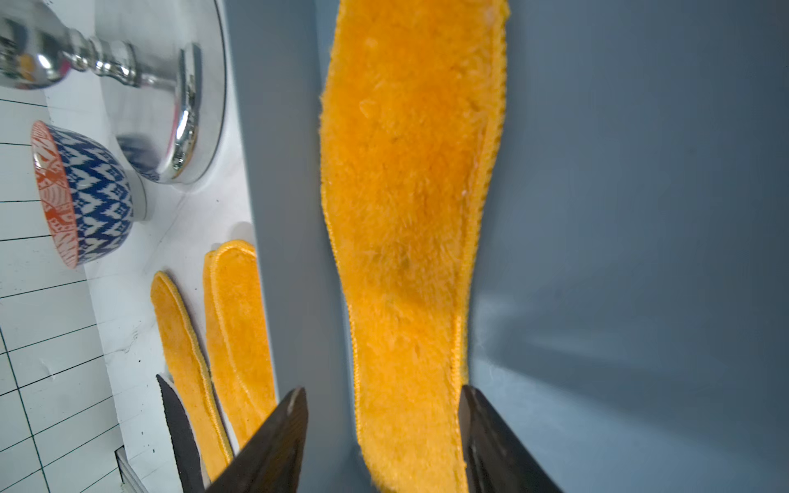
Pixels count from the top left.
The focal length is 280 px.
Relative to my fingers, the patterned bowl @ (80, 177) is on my left.
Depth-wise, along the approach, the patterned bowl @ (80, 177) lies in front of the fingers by 6 in.
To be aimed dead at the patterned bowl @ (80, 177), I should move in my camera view up.
